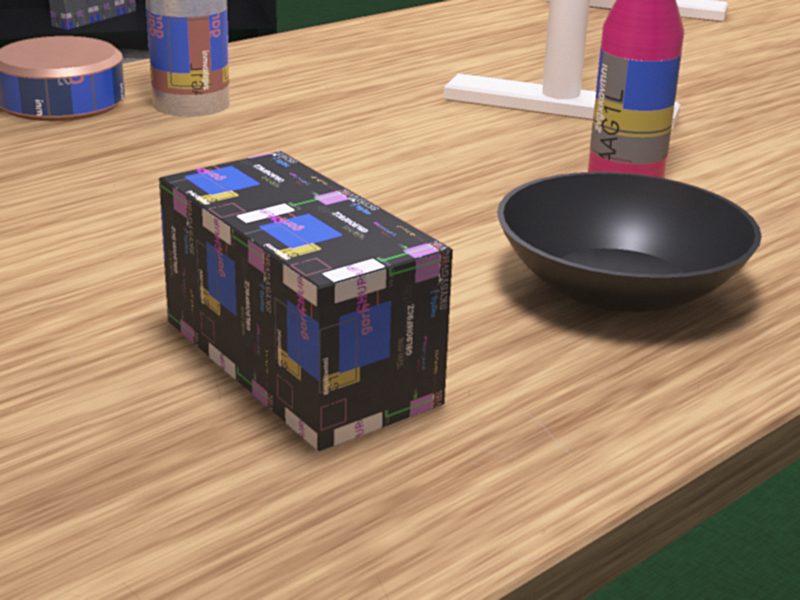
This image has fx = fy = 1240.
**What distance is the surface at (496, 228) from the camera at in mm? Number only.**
677

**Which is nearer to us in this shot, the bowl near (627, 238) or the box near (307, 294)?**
box

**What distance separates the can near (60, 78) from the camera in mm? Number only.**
794

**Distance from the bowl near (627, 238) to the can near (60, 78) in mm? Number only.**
382

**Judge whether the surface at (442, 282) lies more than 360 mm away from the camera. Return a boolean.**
true

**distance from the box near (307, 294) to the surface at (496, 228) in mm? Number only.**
240

